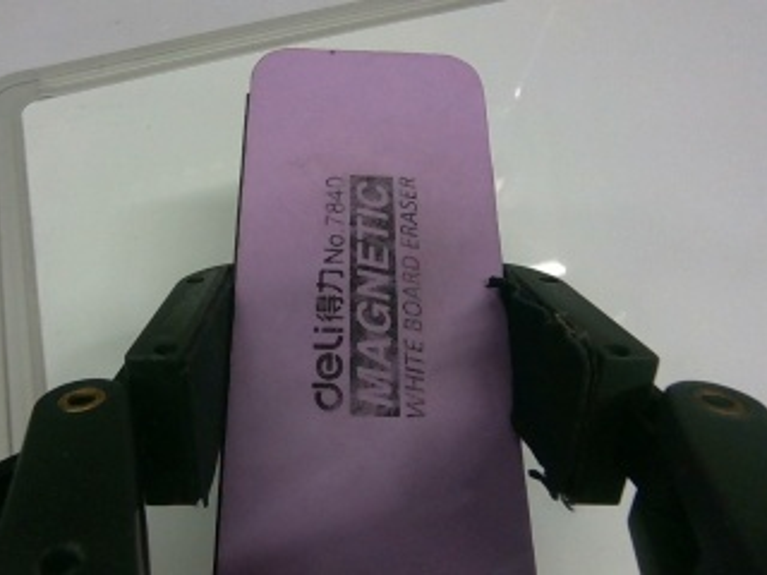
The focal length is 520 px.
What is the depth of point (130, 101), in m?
0.208
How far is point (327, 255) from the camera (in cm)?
9.0
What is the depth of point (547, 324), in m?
0.074
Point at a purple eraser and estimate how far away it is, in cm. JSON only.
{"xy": [375, 475], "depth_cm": 7.7}
